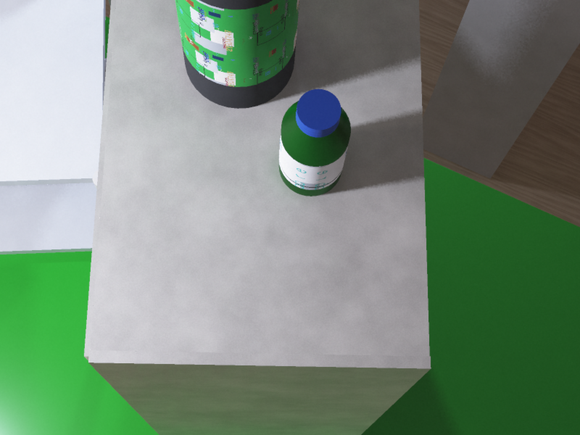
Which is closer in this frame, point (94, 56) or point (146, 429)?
point (94, 56)

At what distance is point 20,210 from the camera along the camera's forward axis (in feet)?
4.393

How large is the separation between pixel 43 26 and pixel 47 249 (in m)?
0.330

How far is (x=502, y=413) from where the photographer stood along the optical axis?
4.239 feet

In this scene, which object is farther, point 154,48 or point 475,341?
point 475,341

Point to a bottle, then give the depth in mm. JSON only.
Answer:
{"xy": [313, 143], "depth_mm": 680}

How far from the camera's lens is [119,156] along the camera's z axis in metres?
0.767

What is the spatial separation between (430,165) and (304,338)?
0.709m

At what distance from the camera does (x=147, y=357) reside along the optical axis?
2.364 ft

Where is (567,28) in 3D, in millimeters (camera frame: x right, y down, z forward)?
(470, -320, 1685)

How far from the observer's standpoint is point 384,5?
0.815 m

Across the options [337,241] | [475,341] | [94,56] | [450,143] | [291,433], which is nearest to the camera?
[337,241]

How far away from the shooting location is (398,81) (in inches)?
31.28

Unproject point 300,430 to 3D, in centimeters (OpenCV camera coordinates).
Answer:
(1.2, 25.0, 116.5)

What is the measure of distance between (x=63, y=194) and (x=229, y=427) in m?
0.415

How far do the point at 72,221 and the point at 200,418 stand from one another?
1.309ft

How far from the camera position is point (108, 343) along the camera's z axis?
2.373 ft

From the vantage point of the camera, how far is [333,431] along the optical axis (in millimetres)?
1176
